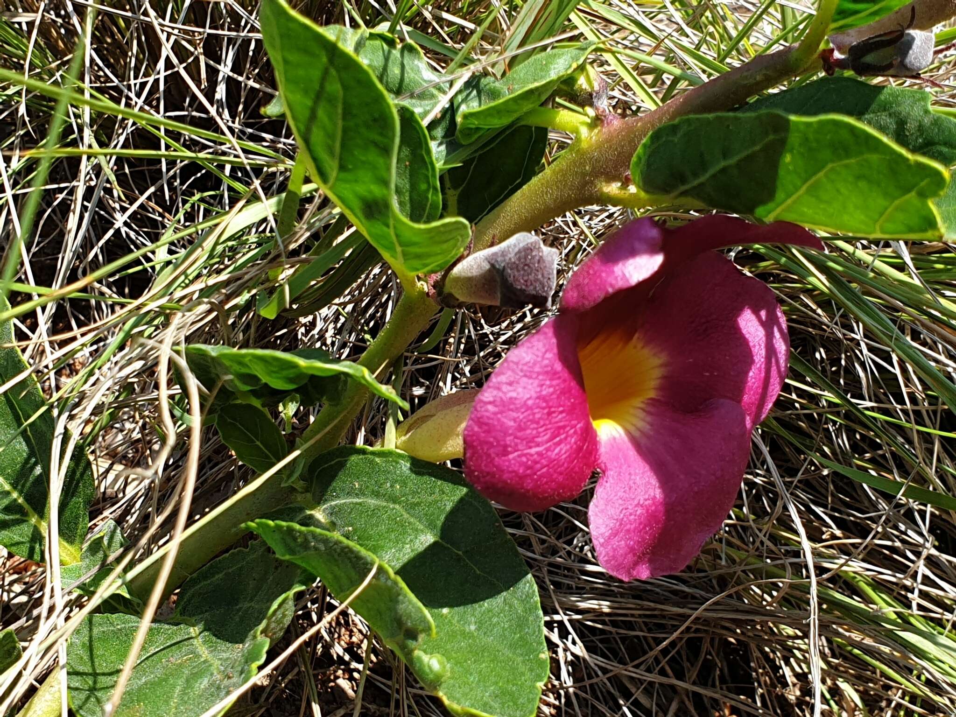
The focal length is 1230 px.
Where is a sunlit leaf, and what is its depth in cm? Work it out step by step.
Location: (794, 171)
Edge pixels: (636, 151), (938, 194)
Size in pixels = √((938 - 636)² + (194 - 151)²) = 305 px
Real size ≈ 4.3 cm
Distance = focal length · real size / size in pixels = 1230 · 4.3 / 305 = 17.3 cm
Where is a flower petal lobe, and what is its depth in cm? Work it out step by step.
Location: (533, 424)
Edge pixels: (514, 509), (558, 316)
Size in pixels = √((558 - 514)² + (509 - 316)²) = 198 px
Real size ≈ 3.0 cm
Distance = focal length · real size / size in pixels = 1230 · 3.0 / 198 = 18.6 cm
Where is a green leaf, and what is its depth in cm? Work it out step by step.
Location: (274, 370)
Edge pixels: (186, 361), (406, 404)
Size in pixels = √((406 - 186)² + (404 - 361)²) = 224 px
Real size ≈ 3.6 cm
Distance = focal length · real size / size in pixels = 1230 · 3.6 / 224 = 19.8 cm
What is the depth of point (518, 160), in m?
0.232
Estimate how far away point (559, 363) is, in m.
0.189
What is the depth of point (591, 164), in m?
0.206
